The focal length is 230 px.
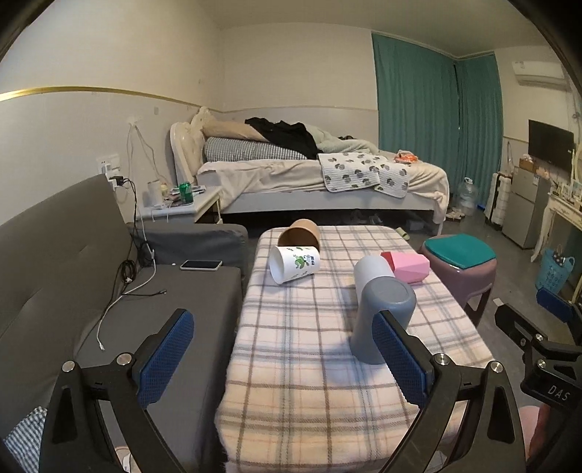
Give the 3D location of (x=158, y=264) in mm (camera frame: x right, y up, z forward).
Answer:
(-575, -114, 860)

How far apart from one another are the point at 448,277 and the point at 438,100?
139.33 inches

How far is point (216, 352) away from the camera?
1.646ft

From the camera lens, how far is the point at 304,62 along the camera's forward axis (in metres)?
2.370

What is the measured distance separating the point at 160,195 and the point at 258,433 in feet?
4.149

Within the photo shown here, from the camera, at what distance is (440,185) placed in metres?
1.515

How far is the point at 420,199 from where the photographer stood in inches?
61.27

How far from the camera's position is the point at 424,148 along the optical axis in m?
2.857

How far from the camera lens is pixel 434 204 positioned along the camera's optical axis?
1.568 m

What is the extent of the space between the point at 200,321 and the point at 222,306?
0.087 meters

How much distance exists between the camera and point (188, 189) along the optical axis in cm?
103.7

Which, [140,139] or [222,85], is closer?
[140,139]

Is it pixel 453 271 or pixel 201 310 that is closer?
pixel 453 271

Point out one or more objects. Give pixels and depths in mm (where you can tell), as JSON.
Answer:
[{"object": "phone", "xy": [200, 265], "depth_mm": 841}, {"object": "white printed cup", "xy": [294, 263], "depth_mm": 397}, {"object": "grey sofa", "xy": [87, 290]}, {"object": "light grey cup", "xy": [371, 270], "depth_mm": 340}, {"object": "plaid-covered table", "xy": [308, 364], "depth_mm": 257}, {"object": "pink box", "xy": [406, 267], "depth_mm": 369}]

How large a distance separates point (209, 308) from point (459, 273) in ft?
2.468

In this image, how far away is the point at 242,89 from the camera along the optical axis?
249.0 cm

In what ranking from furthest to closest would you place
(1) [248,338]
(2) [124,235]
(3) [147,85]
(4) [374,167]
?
1. (4) [374,167]
2. (3) [147,85]
3. (2) [124,235]
4. (1) [248,338]

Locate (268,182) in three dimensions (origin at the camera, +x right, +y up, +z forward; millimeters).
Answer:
(-157, 374, 1531)
